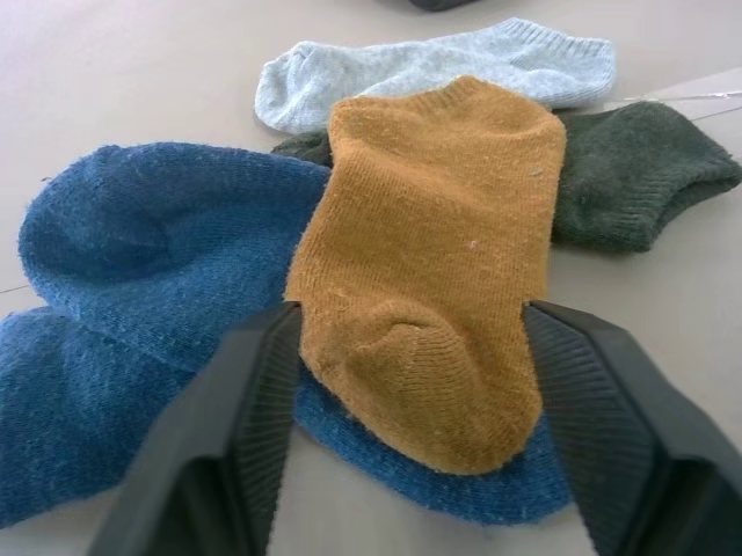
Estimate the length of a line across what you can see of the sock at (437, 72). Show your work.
Physical size ~ 19.1 cm
Edge pixels: (258, 89), (613, 56)
Apparent size = sqrt((613 - 258)**2 + (89 - 56)**2) = 357 px
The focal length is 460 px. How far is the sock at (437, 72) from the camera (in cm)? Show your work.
Depth = focal length * physical size / apparent size = 460 * 19.1 / 357 = 24.6 cm
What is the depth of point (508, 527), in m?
0.109
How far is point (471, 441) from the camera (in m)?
0.107
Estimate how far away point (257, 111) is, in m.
0.248
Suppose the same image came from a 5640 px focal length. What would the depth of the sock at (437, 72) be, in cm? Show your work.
Depth = focal length * physical size / apparent size = 5640 * 19.1 / 357 = 301.7 cm
